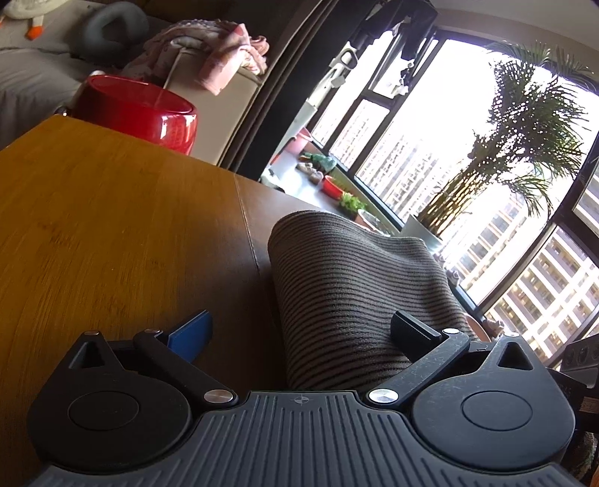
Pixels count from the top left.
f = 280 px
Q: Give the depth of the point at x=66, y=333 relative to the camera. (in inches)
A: 3.8 in
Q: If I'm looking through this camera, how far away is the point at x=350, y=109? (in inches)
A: 130.6 in
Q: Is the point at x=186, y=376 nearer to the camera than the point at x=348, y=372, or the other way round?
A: the point at x=186, y=376
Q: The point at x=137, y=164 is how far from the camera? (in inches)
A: 9.8 in
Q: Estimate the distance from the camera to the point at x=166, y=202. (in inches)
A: 9.0 in
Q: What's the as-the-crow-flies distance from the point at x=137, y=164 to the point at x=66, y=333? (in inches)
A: 8.2 in
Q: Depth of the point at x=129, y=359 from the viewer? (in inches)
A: 3.2 in
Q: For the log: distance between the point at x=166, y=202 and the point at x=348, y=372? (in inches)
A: 8.0 in
